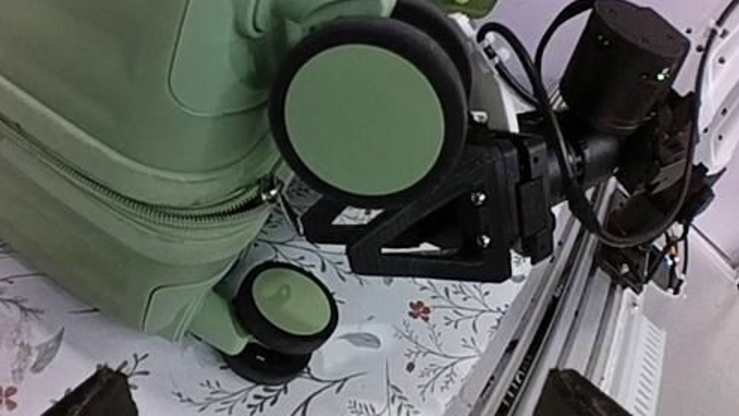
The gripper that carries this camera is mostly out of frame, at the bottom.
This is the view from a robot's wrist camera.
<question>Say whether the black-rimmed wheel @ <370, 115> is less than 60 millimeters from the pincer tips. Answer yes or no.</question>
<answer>No</answer>
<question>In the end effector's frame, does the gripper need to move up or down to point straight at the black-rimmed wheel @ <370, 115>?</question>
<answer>Up</answer>
